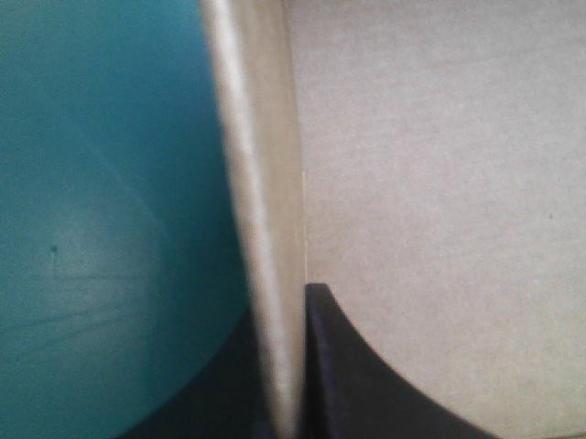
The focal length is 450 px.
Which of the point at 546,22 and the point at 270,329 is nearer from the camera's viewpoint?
the point at 270,329

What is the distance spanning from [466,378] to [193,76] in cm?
14.0

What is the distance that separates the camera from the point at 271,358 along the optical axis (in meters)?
0.08

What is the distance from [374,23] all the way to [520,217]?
80 mm

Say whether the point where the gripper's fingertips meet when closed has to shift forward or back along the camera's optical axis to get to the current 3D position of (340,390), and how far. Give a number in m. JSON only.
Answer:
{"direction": "back", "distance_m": 0.050}

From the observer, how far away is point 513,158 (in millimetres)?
148

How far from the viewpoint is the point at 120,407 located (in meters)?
0.17

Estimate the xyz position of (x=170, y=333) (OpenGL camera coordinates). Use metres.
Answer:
(-0.042, -0.049, -0.162)

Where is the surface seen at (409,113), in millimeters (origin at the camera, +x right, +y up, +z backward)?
(38, 26, -142)

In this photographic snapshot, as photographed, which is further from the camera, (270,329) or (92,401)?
(92,401)

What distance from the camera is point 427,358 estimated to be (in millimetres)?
158

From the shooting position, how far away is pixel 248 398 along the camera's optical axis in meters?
0.07

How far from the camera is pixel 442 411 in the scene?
0.06 meters

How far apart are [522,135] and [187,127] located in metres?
0.11

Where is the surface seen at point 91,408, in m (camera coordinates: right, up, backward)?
(-0.072, -0.077, -0.166)

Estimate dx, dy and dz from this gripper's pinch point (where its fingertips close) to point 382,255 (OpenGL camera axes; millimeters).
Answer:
(29, 12, -31)

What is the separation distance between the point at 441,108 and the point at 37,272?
0.15 meters

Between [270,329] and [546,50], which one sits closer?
[270,329]

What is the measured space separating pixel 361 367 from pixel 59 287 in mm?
124

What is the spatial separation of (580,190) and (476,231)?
0.04 meters

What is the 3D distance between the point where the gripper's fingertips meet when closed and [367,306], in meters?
0.04

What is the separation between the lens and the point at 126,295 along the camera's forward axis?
160 millimetres

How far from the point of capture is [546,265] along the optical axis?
157mm

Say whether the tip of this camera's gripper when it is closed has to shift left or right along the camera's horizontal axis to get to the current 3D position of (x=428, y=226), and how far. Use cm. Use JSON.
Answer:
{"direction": "right", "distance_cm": 4.4}

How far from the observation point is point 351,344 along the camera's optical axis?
86 mm
